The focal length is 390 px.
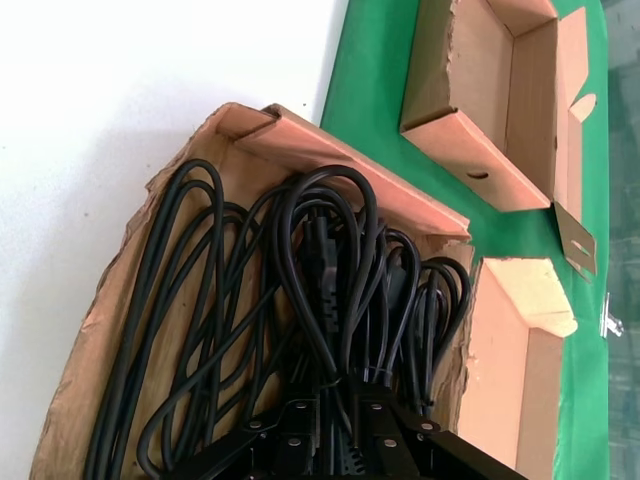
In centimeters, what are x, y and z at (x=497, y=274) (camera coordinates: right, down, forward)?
(15.5, 2.9, 34.6)

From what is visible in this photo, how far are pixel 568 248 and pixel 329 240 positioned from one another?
0.38 metres

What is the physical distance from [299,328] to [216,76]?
15.8 centimetres

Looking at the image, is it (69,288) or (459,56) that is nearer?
(69,288)

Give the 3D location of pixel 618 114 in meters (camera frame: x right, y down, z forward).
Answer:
(2.587, -1.112, 3.379)

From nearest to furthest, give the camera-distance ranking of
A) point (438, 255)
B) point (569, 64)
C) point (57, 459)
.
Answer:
point (57, 459) < point (438, 255) < point (569, 64)

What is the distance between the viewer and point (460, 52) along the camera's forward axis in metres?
0.41

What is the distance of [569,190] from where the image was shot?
21.53 inches

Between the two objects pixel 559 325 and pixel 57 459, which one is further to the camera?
pixel 559 325

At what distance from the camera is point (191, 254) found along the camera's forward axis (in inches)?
7.58

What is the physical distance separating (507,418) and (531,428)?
4.2cm

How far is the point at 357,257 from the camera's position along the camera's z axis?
21.8cm

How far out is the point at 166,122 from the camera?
0.21 m

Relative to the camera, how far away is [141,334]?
0.566 feet

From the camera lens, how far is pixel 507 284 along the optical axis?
14.07 inches

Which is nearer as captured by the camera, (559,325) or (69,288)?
(69,288)

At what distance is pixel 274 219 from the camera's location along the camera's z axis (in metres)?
0.21

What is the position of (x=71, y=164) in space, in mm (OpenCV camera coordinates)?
(-115, -35, 177)

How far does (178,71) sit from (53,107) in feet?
0.22

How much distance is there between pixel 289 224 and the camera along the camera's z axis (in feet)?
0.67

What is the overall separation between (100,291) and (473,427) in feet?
1.00

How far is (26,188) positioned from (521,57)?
51.8cm

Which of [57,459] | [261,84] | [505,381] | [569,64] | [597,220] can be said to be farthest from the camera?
[597,220]
